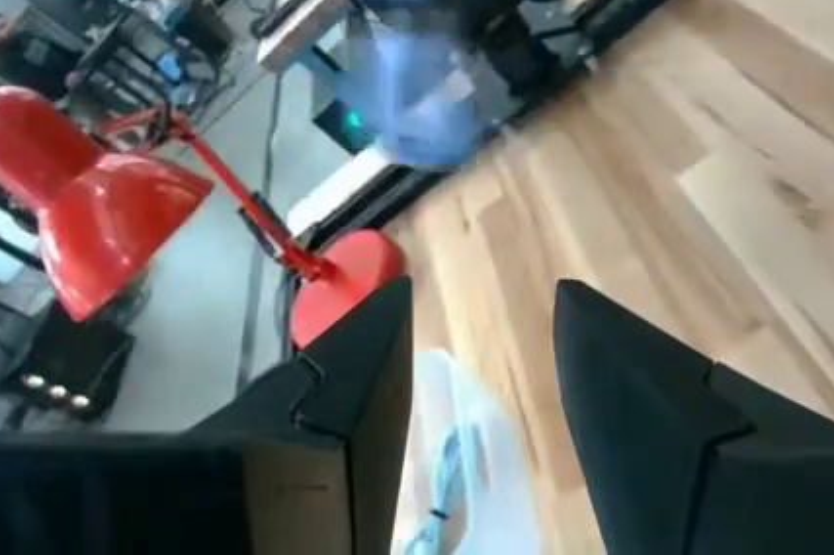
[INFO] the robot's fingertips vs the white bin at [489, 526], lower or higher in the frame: higher
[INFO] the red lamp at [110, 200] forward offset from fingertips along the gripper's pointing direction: 26.5 cm
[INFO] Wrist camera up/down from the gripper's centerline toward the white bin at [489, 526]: down
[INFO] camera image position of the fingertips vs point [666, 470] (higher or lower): higher
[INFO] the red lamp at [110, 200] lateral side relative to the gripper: left
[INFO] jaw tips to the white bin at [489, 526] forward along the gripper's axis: 22.5 cm
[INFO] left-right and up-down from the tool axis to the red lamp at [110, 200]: 20.9 cm left, 7.0 cm down
